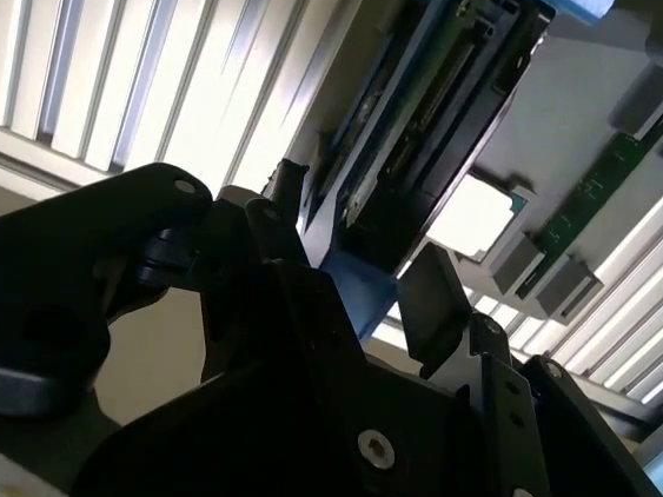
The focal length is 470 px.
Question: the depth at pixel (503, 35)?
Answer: roughly 9.1 centimetres

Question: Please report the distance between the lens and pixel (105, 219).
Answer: roughly 8.5 centimetres

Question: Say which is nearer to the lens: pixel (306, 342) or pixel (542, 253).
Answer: pixel (306, 342)

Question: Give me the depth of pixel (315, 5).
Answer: roughly 22.6 centimetres

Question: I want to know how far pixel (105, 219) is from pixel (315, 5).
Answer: roughly 18.4 centimetres

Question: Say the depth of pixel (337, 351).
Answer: roughly 8.0 centimetres

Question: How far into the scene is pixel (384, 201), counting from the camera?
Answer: roughly 11.0 centimetres

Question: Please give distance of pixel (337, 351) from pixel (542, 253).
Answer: roughly 21.9 centimetres

